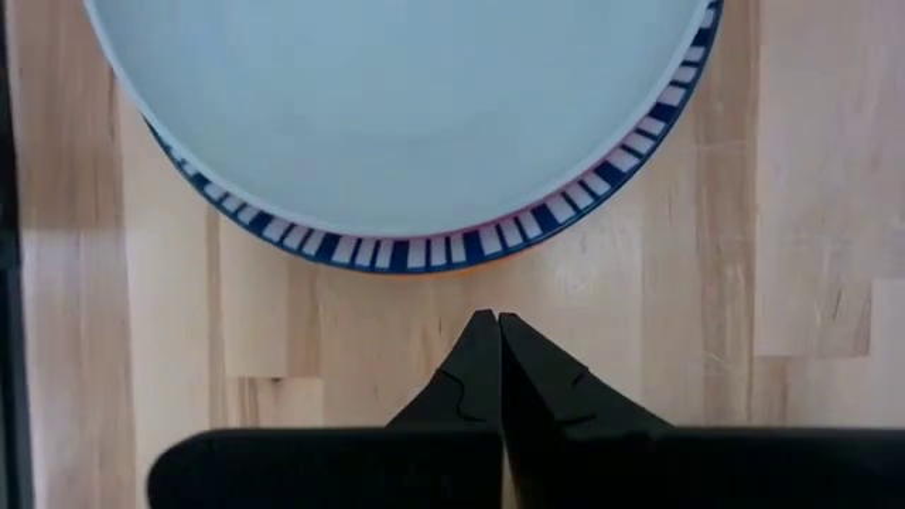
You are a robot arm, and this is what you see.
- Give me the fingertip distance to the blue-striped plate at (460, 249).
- 5.6 centimetres
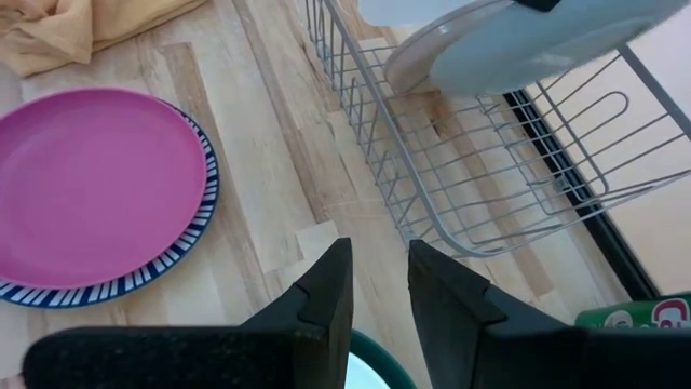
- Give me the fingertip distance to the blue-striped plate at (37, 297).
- 30.9 centimetres
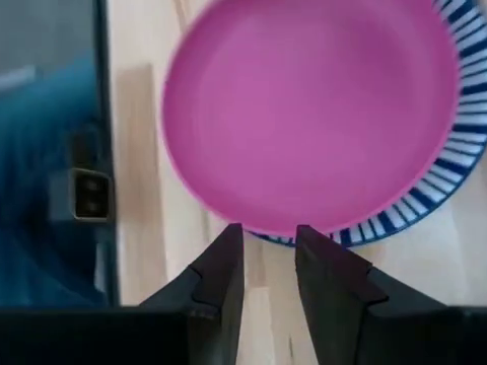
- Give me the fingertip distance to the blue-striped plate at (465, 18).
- 19.6 centimetres
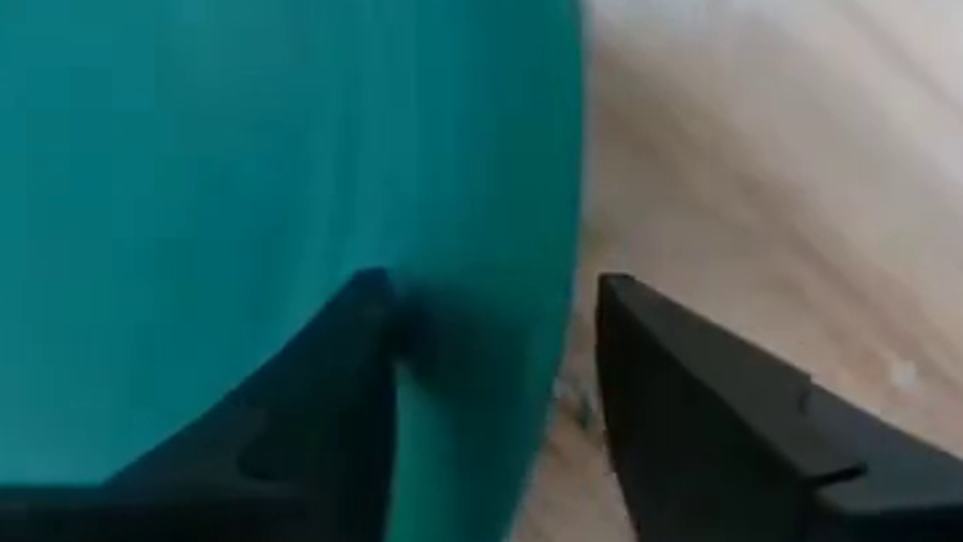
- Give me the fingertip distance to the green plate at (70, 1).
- 7.3 centimetres
